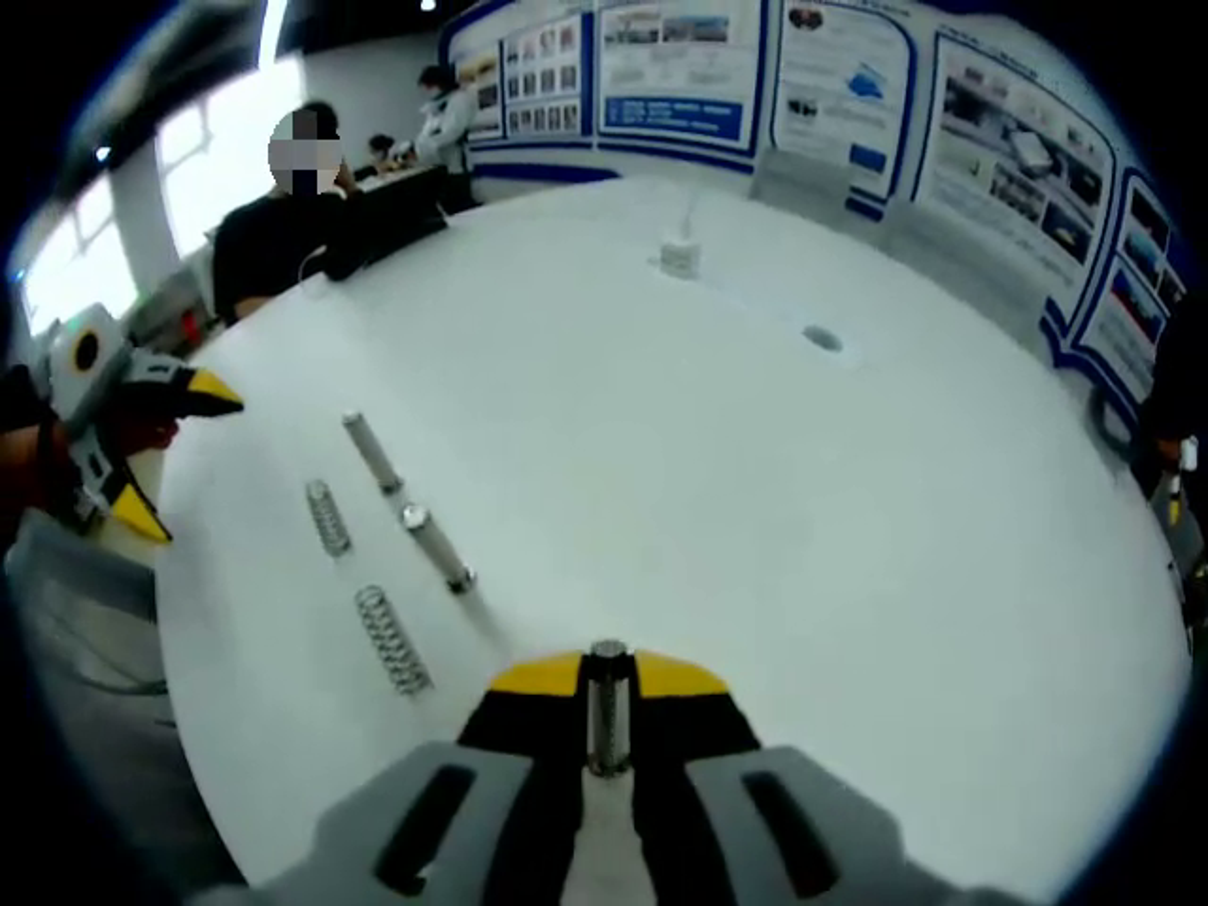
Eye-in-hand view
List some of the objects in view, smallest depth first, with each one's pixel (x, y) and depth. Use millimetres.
- metal spring: [404, 667], 143 mm
- metal spring: [335, 536], 182 mm
- small white bottle: [680, 251], 361 mm
- gray chair: [816, 191], 1236 mm

